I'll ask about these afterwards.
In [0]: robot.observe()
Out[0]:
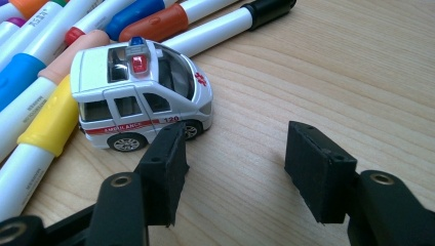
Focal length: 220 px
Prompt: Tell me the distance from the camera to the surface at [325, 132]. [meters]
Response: 0.118 meters

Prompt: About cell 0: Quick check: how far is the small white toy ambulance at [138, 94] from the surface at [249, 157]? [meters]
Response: 0.059 meters

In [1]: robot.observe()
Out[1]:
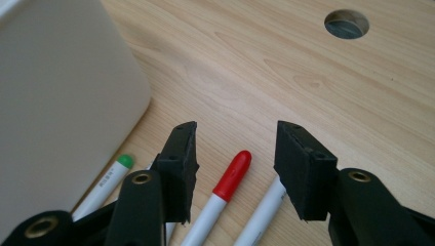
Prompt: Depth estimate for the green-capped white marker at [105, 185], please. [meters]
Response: 0.196 meters

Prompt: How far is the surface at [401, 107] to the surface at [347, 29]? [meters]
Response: 0.118 meters

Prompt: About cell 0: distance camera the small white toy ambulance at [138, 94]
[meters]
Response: 0.087 meters

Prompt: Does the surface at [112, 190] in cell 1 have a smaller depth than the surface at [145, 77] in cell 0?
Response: nope

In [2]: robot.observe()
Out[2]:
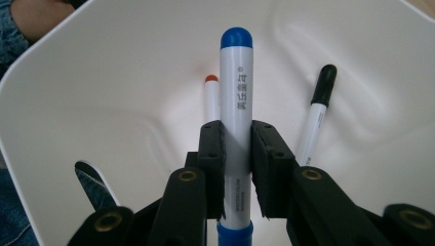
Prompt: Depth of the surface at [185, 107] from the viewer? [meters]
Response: 0.251 meters

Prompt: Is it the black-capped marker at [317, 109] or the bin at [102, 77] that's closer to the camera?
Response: the bin

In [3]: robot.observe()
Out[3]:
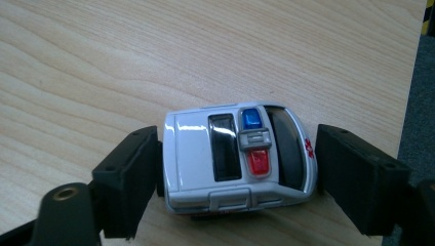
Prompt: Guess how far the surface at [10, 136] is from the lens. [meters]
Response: 0.110 meters

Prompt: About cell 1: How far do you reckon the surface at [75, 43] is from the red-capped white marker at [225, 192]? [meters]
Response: 0.149 meters

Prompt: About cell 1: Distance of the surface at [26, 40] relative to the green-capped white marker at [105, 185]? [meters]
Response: 0.129 meters

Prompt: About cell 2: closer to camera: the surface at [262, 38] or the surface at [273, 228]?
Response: the surface at [273, 228]

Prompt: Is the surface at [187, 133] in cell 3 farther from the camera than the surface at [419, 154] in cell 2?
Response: nope

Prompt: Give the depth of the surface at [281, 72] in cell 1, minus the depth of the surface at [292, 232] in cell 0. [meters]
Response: 0.151 meters

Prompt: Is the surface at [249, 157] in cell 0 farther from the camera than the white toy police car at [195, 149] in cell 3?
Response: yep

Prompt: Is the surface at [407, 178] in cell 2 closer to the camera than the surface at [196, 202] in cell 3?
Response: nope

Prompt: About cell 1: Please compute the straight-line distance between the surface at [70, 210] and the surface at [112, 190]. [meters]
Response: 0.035 meters

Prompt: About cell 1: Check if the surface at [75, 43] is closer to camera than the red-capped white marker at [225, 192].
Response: yep

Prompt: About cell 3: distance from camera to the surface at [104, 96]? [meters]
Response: 0.117 meters

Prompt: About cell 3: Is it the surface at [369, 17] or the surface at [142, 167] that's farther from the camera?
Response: the surface at [369, 17]

